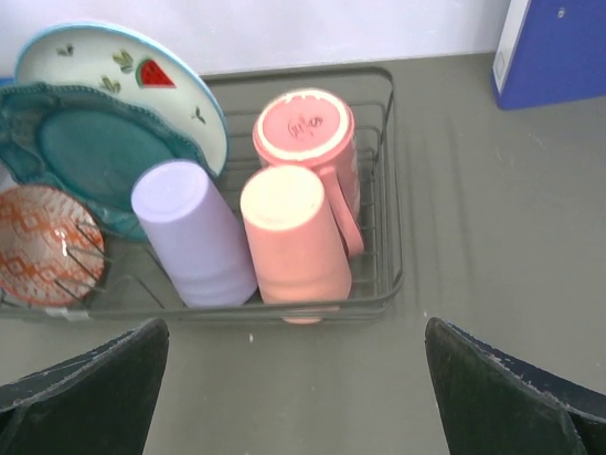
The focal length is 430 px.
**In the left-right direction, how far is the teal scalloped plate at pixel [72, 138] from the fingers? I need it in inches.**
Left by 8.0 inches.

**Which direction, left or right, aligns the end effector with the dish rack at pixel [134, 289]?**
Left.

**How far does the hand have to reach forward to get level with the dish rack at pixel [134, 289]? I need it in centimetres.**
20.2 centimetres.

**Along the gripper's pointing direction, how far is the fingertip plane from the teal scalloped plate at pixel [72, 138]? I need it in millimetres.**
253 millimetres.

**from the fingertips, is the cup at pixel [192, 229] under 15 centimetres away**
No.

